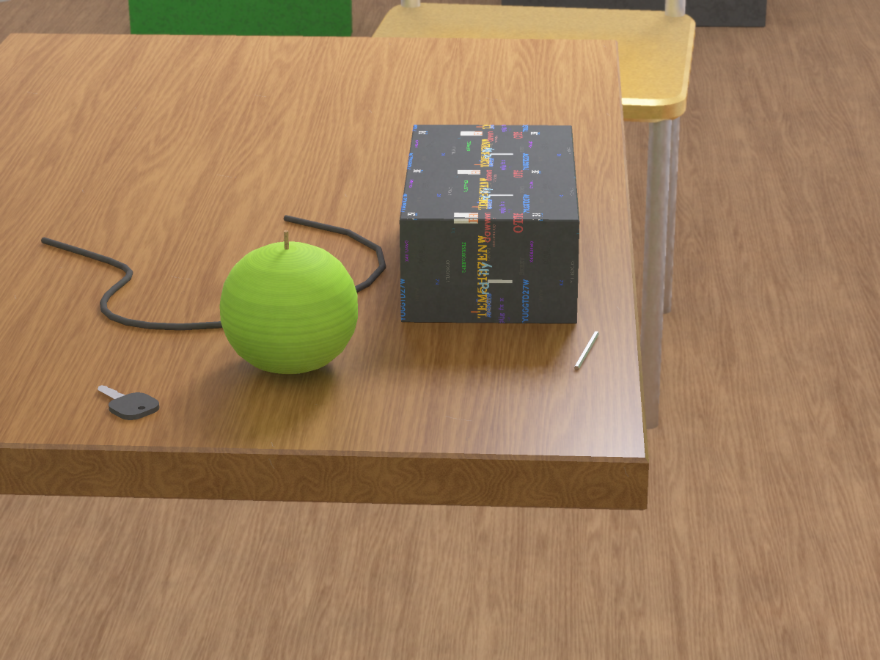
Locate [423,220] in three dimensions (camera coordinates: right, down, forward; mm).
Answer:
(-9, -61, 1100)

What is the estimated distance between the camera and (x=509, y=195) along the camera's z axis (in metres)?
1.13

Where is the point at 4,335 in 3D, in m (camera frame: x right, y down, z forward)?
(-0.246, 0.003, 1.115)

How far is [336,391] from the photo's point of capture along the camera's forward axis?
1047 mm

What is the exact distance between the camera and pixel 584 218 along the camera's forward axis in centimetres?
127.4

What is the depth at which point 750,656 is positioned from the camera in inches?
84.69

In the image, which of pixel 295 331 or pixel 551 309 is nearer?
pixel 295 331

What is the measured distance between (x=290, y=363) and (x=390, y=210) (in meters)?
0.27

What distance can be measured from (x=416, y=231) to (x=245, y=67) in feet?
1.70

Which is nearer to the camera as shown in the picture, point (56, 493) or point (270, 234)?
point (56, 493)

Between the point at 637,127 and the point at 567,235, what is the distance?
271.1 centimetres

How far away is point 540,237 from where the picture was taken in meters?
1.10

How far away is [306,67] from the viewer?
1.58m

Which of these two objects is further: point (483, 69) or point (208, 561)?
point (208, 561)

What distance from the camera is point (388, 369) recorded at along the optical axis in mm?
1071

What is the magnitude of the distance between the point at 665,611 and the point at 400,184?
1.03m

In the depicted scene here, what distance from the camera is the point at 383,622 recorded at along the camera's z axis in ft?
7.27
